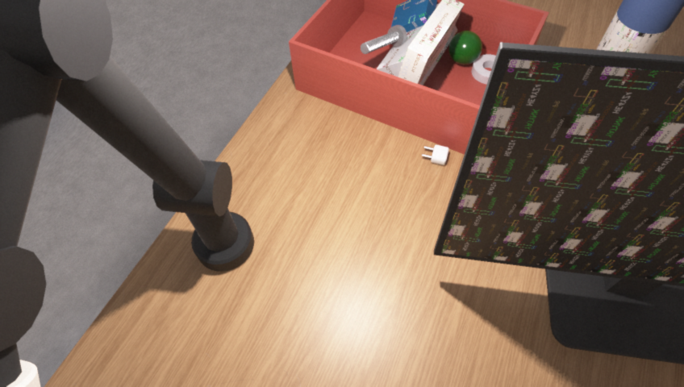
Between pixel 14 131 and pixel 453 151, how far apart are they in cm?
69.3

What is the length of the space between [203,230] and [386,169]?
1.127 feet

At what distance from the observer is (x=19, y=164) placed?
0.304 meters

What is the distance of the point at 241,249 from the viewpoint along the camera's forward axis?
707 millimetres

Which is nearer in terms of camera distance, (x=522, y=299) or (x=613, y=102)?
(x=613, y=102)

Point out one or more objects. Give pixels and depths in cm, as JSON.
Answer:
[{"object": "ball", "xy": [465, 47], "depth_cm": 90.5}, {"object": "box", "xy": [413, 14], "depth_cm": 91.4}, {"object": "plug", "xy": [438, 154], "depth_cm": 81.5}]

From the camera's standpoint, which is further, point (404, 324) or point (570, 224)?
point (404, 324)

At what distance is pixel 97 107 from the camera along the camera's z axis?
1.199 ft

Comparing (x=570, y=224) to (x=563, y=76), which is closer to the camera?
(x=563, y=76)

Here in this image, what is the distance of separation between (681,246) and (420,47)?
1.512 ft

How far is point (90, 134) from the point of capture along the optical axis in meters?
1.744

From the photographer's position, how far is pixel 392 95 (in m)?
0.816

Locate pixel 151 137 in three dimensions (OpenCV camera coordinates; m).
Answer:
(-0.182, -0.054, 0.436)

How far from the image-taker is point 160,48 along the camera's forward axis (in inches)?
79.03

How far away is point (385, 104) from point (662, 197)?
1.582 feet

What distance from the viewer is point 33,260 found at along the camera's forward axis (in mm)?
335

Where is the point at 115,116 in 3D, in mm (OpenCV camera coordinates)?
(-191, -65, 385)

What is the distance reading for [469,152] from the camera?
0.450m
